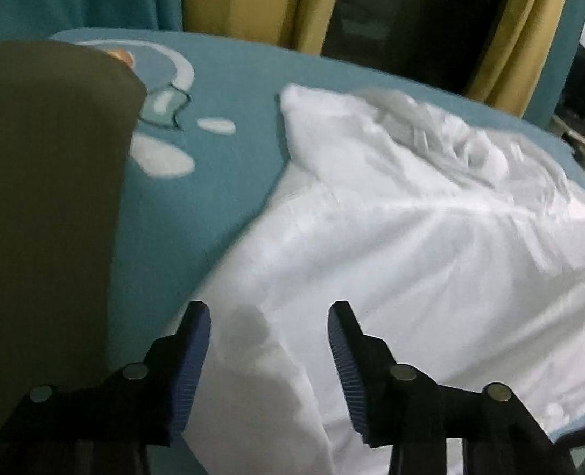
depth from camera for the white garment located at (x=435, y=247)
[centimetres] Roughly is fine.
23
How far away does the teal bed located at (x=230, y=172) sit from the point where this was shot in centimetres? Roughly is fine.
21
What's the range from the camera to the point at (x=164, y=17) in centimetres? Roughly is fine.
41
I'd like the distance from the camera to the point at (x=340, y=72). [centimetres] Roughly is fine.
40
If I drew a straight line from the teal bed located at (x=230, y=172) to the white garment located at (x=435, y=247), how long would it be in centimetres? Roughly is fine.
15
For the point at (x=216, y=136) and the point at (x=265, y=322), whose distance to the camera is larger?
point at (x=216, y=136)
